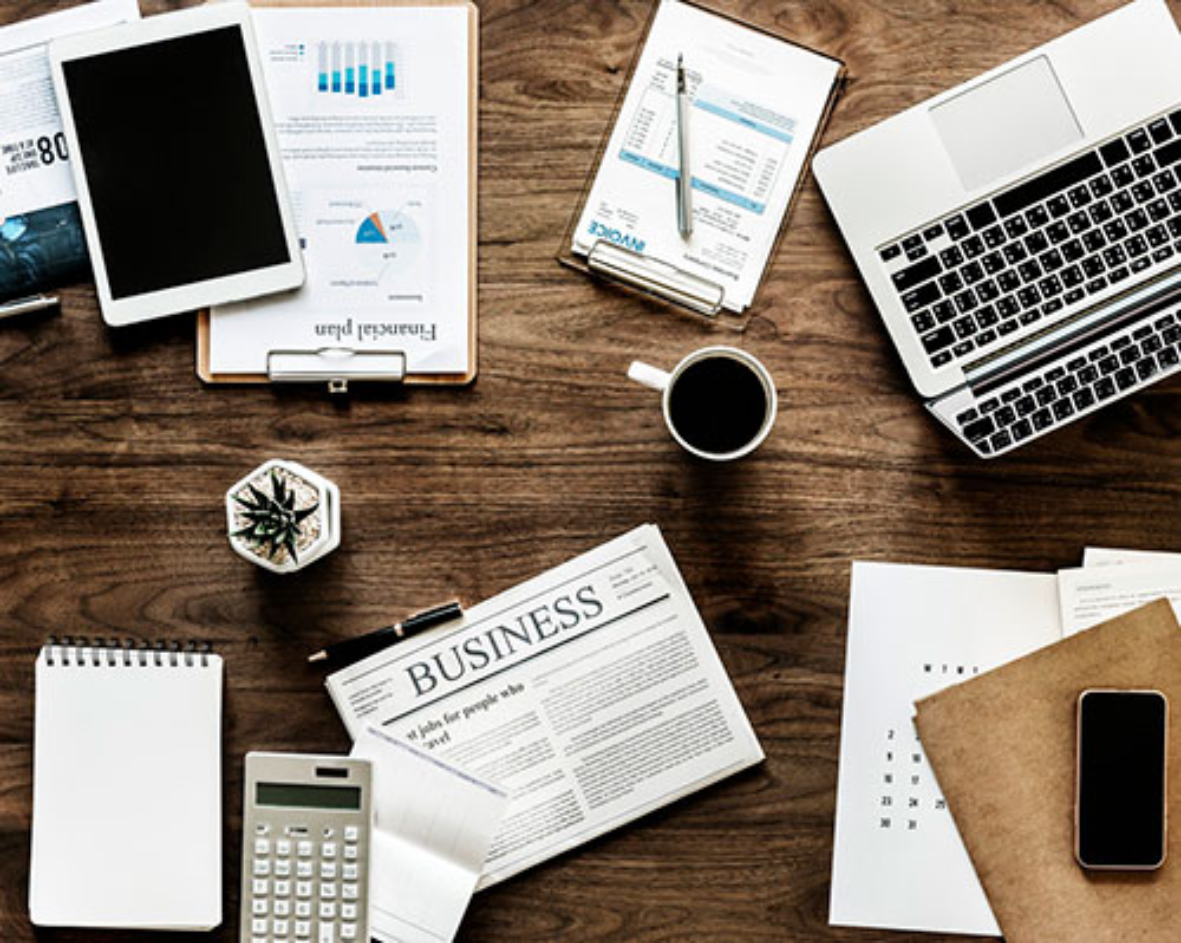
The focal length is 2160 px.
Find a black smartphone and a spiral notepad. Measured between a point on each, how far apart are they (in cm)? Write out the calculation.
Black smartphone: at (1120, 778), depth ≈ 164.0 cm
Spiral notepad: at (126, 785), depth ≈ 163.9 cm
Offset across the image ≈ 75.6 cm
Depth offset = 164.0 - 163.9 = 0.1 cm
Straight-line distance = sqrt(offset across the image^2 + depth offset^2) = sqrt(75.6^2 + 0.1^2) = 75.6 cm
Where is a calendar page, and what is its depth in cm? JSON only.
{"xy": [886, 748], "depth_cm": 166.3}
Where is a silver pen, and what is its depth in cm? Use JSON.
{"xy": [683, 154], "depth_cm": 164.3}
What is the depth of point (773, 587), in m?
1.664
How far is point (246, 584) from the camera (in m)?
1.665
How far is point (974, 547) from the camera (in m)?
1.663
